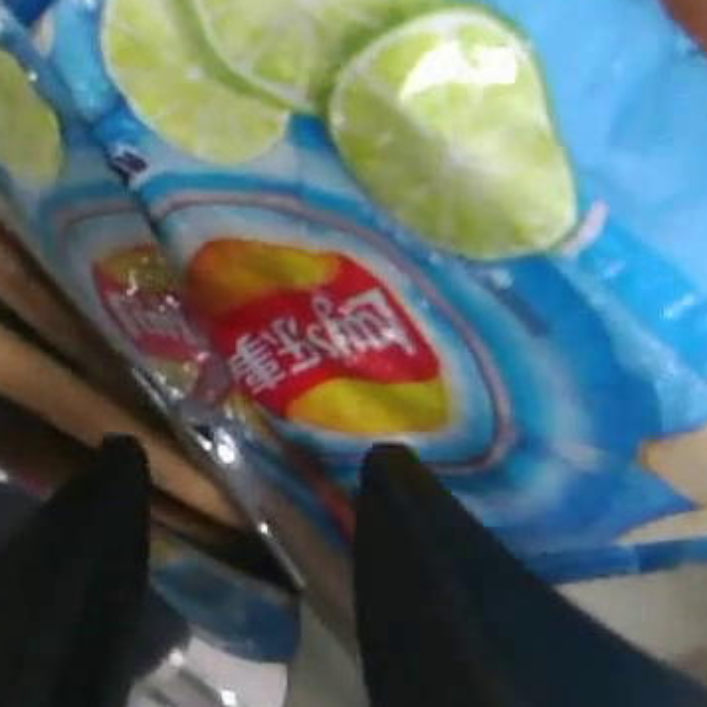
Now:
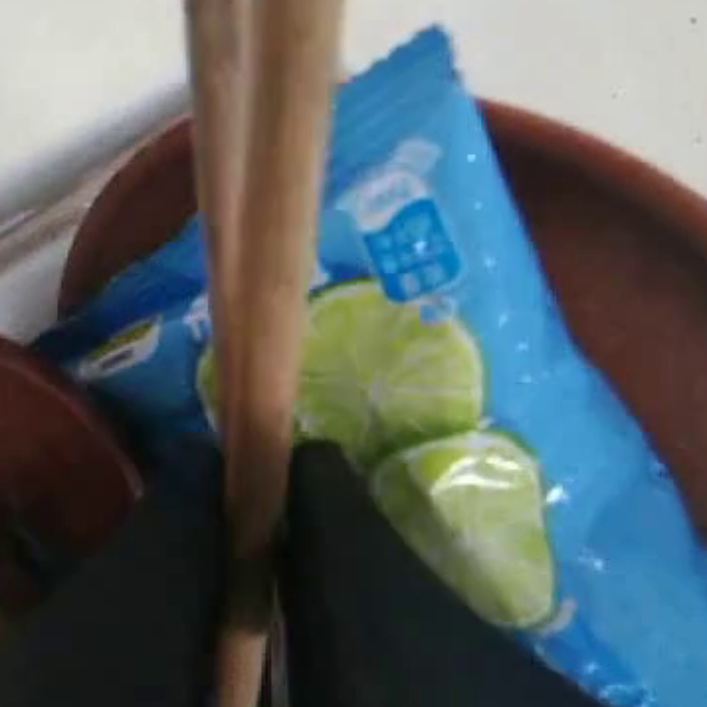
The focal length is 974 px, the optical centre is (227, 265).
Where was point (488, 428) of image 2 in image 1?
[456, 2]
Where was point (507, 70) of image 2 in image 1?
out of view
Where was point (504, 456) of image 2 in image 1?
[485, 40]
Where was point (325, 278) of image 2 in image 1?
out of view
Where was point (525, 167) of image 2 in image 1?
out of view
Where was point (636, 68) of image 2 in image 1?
out of view
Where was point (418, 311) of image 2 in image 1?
out of view
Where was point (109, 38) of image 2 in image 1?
out of view
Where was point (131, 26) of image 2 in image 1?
out of view
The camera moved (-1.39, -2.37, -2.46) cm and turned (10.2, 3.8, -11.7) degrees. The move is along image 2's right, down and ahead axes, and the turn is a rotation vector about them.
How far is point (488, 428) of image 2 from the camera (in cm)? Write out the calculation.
Same point in image 1: (456, 2)
Lens distortion: small
With the camera's turn undone = (456, 2) rotated by (-10.2, -3.8, 11.7) degrees = (413, 225)
Parallax in y = 225 - 428 = -203 px
Pixels from centre = 225 - 265 = -40 px
Depth = (focal length * move down - pixels from centre * move ahead) / parallax = (974 * (-2.37) - (-40) * (-2.46)) / (-203) = (-2308.38 - 98.4) / (-203) = -2406.78 / (-203) = 11.9 cm
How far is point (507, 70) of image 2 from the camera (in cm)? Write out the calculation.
Same point in image 1: out of view, so can't triangulate
Depth by eye ≈ 29.5 cm
